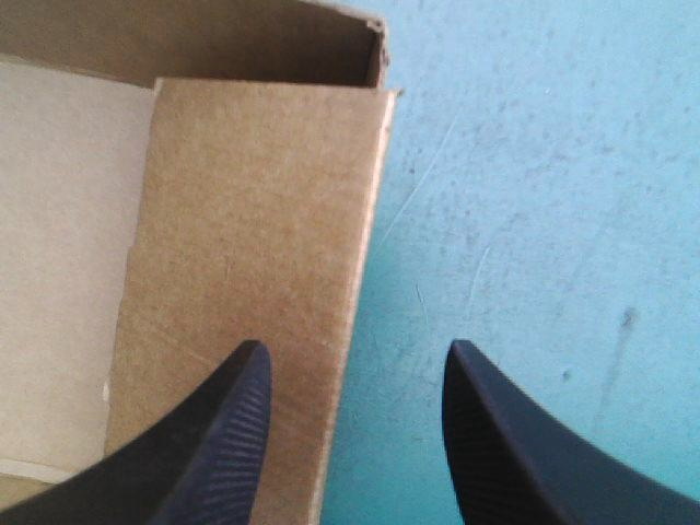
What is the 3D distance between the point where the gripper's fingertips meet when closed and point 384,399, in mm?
132

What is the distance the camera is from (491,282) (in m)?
0.24

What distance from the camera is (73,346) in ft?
0.76

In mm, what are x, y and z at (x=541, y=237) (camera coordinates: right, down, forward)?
(87, 0, 243)

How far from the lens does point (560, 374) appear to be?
0.25m

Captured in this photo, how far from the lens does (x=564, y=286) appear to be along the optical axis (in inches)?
9.66

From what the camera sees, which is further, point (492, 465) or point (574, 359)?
point (574, 359)

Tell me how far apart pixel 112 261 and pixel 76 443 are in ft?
0.26

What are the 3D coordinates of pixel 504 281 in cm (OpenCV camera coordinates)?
(7.0, 2.0, 24.4)

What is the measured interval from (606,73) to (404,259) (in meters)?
0.12

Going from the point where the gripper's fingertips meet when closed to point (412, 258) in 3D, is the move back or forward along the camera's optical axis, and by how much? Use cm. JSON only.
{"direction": "forward", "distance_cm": 12.0}

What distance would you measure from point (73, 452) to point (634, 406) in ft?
0.82

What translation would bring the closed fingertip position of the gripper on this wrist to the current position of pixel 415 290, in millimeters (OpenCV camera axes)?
(29, -8, 121)

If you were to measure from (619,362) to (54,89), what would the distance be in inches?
10.78

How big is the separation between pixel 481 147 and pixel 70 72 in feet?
0.58

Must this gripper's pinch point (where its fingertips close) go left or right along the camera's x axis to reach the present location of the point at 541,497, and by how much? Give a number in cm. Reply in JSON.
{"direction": "right", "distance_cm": 2.2}

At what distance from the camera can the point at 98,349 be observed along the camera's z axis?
0.23 m

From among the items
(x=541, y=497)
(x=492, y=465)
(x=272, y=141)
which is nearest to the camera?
(x=541, y=497)

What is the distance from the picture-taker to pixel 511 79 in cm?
23.6

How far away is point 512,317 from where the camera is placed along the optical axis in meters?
0.25

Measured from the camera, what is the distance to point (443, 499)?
25.1 centimetres

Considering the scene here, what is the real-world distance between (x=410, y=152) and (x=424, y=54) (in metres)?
0.04

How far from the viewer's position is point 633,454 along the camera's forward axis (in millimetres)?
252

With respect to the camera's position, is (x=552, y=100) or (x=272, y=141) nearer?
(x=272, y=141)

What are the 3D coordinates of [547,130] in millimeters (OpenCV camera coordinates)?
(87, -47, 239)

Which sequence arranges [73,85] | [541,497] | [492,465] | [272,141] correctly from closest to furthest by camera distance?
[541,497] < [492,465] < [272,141] < [73,85]

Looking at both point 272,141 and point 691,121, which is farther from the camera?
point 691,121
